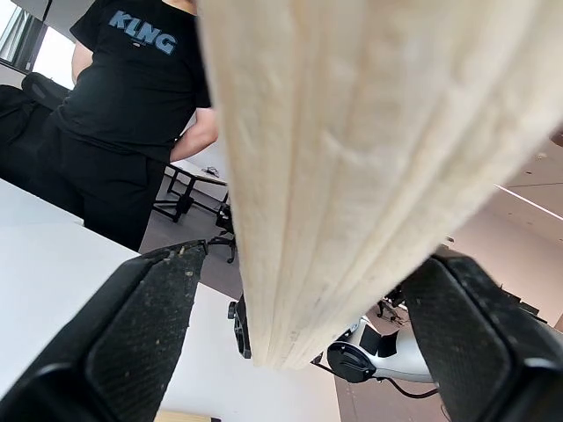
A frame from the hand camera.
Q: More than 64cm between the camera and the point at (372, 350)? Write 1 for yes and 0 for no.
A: 0
